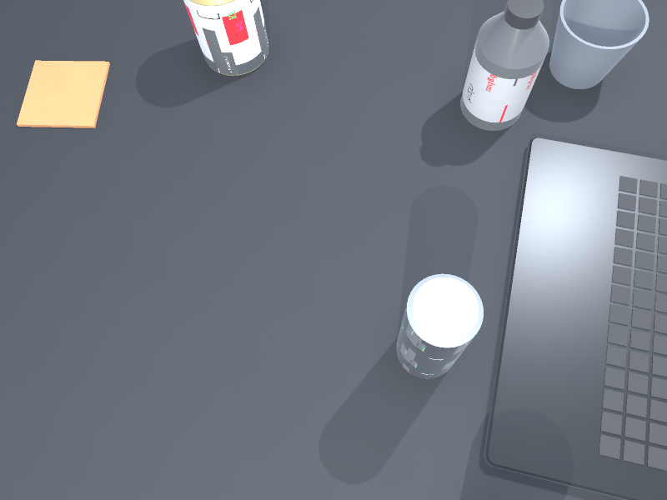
<question>The tile at (64, 94) and the spot at pixel (591, 151): distance?</question>
<answer>Approximately 56.0 cm</answer>
<question>Find the distance between the cup at (596, 28) and the camera.</question>
<answer>Approximately 61.8 cm</answer>
<question>Which lies at a shorter distance from the camera: the can at (438, 324) or the bottle at (504, 65)?</question>
<answer>The can</answer>
<question>What's the camera depth reading for the spot at pixel (609, 267)?</question>
<answer>Approximately 53.7 cm</answer>
<question>Is the spot at pixel (591, 151) out past 100 cm from the camera? Answer yes or no.</question>
<answer>No</answer>
<question>Report the depth value at the tile at (64, 94).</question>
<answer>Approximately 64.6 cm</answer>
<question>Compute the depth of the spot at pixel (27, 217) in camera coordinates.</question>
<answer>Approximately 59.5 cm</answer>
